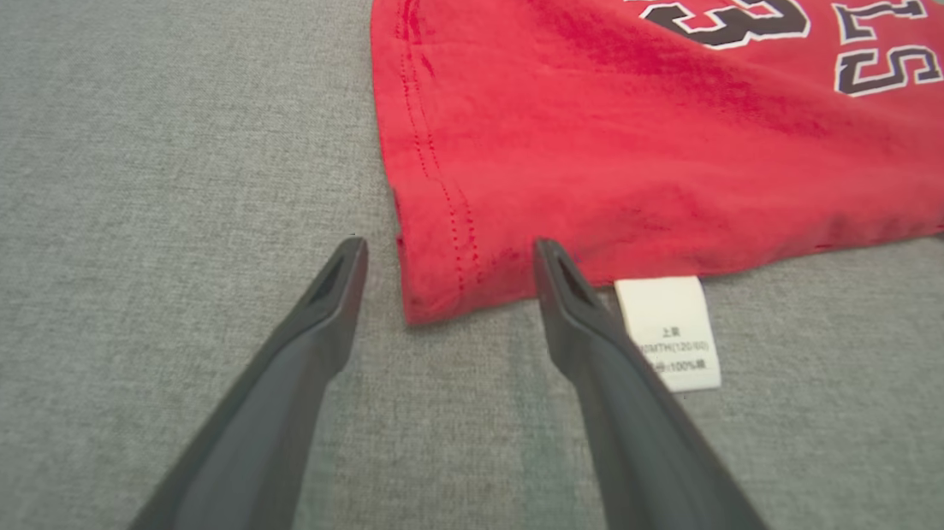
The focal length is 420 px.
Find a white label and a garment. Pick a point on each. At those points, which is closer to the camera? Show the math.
White label: at (663, 303), depth ≈ 12.3 cm
Garment: at (686, 103), depth ≈ 17.4 cm
Compare the depths: 12.3 < 17.4
Answer: white label
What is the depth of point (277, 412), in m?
0.067
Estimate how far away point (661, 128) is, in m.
0.167
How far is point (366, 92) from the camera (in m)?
0.171
